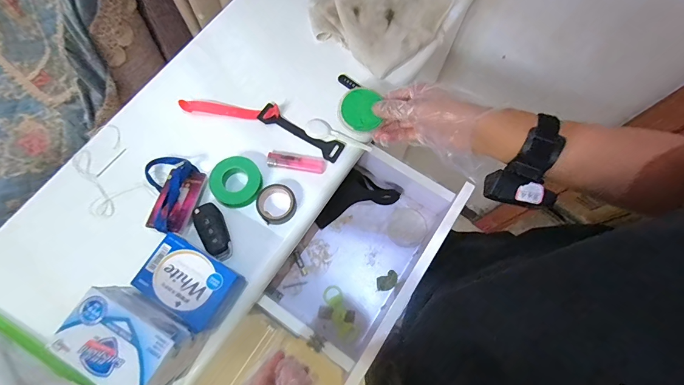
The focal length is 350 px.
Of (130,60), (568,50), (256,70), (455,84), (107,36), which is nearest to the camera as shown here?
(256,70)

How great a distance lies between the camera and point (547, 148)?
0.363 metres

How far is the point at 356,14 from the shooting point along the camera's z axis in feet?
1.693

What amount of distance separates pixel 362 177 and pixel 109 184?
374mm

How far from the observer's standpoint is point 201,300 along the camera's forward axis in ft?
1.187

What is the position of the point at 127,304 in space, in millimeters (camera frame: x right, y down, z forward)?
(-204, 107, 330)

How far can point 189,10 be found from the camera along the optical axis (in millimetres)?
1085

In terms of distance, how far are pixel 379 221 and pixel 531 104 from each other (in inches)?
19.96

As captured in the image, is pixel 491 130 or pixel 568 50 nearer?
pixel 491 130

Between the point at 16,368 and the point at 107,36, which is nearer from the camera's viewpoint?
the point at 16,368

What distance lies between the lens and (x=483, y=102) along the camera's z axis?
34.26 inches

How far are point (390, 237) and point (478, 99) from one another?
19.70 inches

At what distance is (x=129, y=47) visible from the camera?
45.26 inches

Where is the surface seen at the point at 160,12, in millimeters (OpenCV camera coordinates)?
(-622, -616, 1187)

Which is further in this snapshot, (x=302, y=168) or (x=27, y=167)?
(x=27, y=167)

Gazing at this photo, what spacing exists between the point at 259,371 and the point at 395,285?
0.297m

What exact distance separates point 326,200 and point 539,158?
26.0 centimetres

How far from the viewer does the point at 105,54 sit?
108.8 cm

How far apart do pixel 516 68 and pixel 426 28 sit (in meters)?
0.352

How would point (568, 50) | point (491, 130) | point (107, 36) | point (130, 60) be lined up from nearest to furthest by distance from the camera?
point (491, 130) < point (568, 50) < point (107, 36) < point (130, 60)

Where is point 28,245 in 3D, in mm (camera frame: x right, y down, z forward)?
(-399, 68, 441)

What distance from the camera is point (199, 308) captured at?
36.0cm

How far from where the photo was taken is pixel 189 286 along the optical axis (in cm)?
36.8
